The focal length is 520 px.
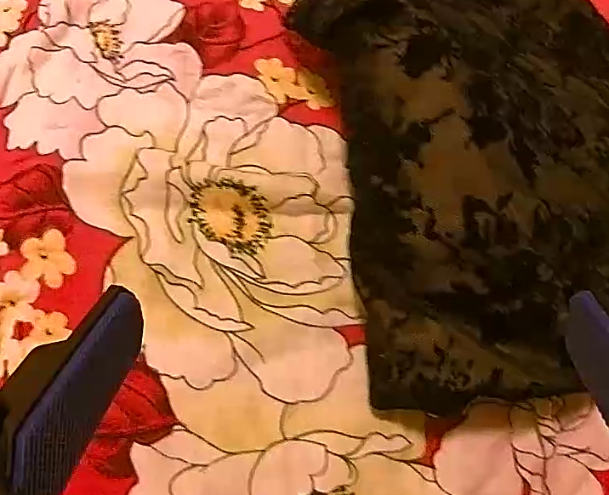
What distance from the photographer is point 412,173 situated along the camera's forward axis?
0.681 ft

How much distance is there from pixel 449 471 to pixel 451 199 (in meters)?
0.13

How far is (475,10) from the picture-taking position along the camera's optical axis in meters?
0.24

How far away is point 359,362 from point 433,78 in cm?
13.2

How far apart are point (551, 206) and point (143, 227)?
0.624ft

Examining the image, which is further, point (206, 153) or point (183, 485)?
point (206, 153)

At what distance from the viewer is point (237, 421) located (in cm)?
22.5

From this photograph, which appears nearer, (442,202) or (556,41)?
(442,202)

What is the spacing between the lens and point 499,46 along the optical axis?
0.735 feet

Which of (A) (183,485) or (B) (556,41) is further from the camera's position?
(B) (556,41)

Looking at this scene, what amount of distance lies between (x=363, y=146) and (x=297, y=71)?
0.10 meters

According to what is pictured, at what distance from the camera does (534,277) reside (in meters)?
0.20

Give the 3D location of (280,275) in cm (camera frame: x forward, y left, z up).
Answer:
(25.4, 1.2, -1.3)

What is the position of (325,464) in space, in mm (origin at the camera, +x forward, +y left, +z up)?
(220, -7, -98)

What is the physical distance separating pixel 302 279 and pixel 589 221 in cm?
13.6

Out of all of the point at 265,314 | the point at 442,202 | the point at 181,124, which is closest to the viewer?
the point at 442,202

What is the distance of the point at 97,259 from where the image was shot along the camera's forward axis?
0.799ft

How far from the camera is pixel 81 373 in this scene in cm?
8.9

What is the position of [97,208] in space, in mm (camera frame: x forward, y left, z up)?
(252, 105, 16)

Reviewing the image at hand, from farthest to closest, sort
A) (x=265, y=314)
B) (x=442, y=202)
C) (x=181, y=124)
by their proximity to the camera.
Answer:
(x=181, y=124)
(x=265, y=314)
(x=442, y=202)

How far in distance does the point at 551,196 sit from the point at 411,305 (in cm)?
7.4

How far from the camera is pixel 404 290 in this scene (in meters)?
0.21

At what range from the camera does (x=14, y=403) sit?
0.249 ft
